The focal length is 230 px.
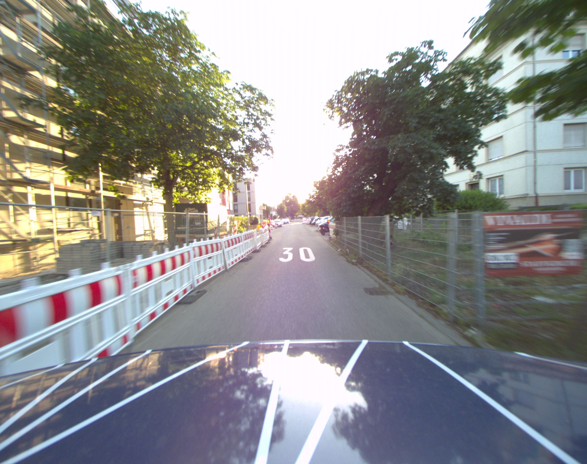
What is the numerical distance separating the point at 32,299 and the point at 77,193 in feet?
21.2

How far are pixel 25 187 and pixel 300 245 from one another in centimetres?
1213

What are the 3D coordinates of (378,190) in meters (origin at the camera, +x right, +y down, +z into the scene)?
(3.70, -1.84, 10.19)

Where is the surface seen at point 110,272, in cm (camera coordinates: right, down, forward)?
(-517, 114, 638)

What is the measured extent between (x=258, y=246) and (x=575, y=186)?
875 inches

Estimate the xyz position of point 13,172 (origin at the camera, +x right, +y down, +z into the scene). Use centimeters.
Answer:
(-1084, -228, 850)

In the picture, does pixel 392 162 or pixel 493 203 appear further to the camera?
pixel 493 203

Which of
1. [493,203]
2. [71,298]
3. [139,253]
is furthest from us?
[493,203]

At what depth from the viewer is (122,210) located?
15.0m

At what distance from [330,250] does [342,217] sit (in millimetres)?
2019

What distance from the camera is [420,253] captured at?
27.8 ft

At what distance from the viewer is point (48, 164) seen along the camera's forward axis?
8.74 m

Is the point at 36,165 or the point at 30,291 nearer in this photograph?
the point at 30,291

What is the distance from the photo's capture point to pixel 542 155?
16060 mm

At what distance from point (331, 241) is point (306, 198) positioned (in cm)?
2570

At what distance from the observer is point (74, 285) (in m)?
6.61

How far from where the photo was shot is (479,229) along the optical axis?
3.06 meters

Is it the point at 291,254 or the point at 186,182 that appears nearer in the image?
the point at 291,254

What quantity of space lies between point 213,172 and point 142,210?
606 centimetres

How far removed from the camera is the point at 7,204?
26.2 ft

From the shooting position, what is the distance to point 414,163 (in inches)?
276

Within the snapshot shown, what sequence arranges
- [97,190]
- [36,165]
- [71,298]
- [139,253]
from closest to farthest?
1. [71,298]
2. [139,253]
3. [36,165]
4. [97,190]

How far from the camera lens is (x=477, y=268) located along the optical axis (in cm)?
308
